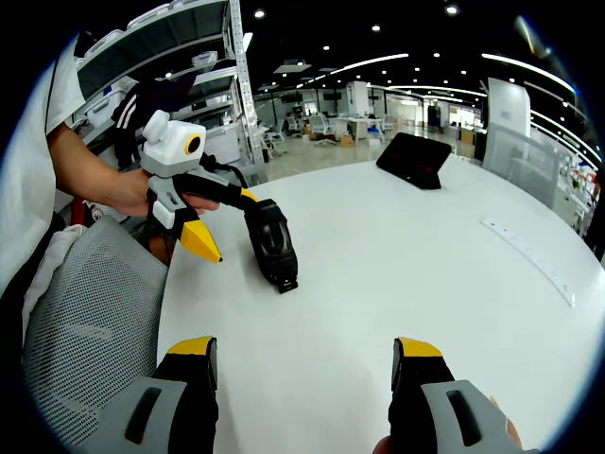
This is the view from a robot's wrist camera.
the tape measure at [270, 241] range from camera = 22.2 cm
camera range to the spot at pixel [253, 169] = 96.4 cm
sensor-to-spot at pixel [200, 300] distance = 23.6 cm
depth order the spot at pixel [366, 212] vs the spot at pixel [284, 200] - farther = the spot at pixel [284, 200]
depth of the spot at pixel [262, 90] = 452.1 cm
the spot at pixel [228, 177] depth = 94.6 cm
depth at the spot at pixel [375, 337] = 17.7 cm
